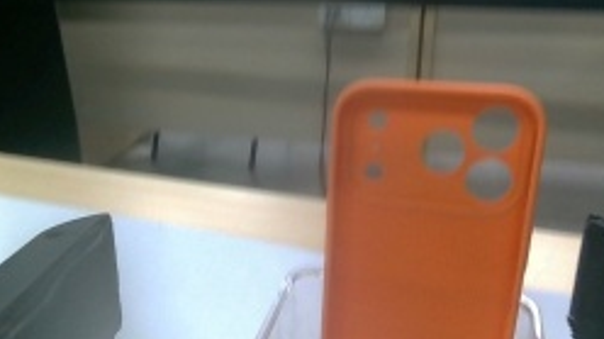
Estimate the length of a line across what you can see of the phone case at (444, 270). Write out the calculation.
Physical span ≈ 7.6 cm
Endpoints: (326, 260), (520, 277)
Span in the image = √((520 - 326)² + (277 - 260)²) = 195 px
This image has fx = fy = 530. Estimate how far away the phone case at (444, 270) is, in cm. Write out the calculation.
Distance = focal length · physical span / span in the image = 530 · 7.6 / 195 = 20.7 cm
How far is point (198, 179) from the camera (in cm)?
193.7
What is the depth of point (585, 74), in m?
1.255
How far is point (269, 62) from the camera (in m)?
1.431
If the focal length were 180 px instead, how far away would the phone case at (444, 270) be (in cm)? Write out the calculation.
Distance = focal length · physical span / span in the image = 180 · 7.6 / 195 = 7.0 cm
